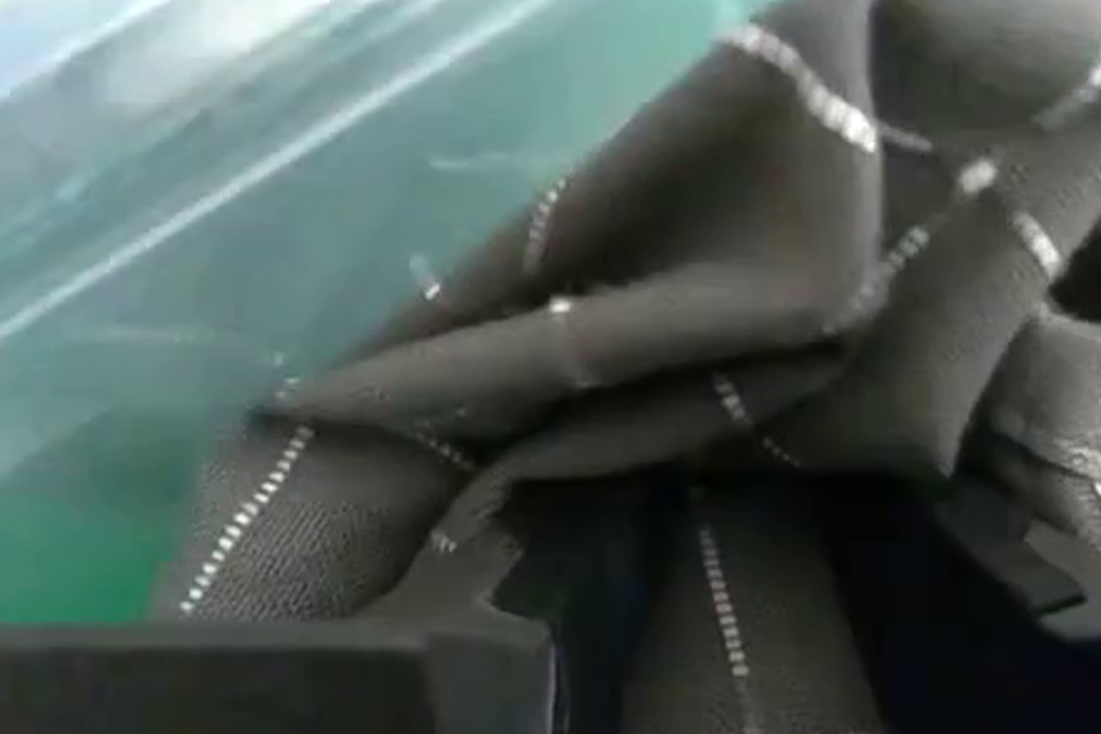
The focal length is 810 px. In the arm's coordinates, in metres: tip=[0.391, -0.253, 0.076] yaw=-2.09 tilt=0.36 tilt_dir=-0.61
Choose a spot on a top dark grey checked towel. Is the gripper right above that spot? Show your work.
Top dark grey checked towel: at (722, 438)
Where the gripper would land: (737, 454)
Gap right in the picture ≈ -0.005 m
Gap up in the picture ≈ 0.005 m
Picture right, in the arm's axes = (cos(yaw), sin(yaw)) = (cos(-2.09), sin(-2.09)) = (-0.496, -0.868)
Picture up, in the arm's axes = (-sin(yaw), cos(yaw)) = (0.868, -0.496)
Move = gap right × picture right + gap up × picture up = -0.005 × (-0.496, -0.868) + 0.005 × (0.868, -0.496) = (0.007, 0.002) m
New position = tip + move = (0.391, -0.253) + (0.007, 0.002) = (0.398, -0.251) m
Distance to move = √(0.007² + 0.002²) = 0.007 m
Lined up (within 0.02 m)? 0.007 < 0.02, so yes
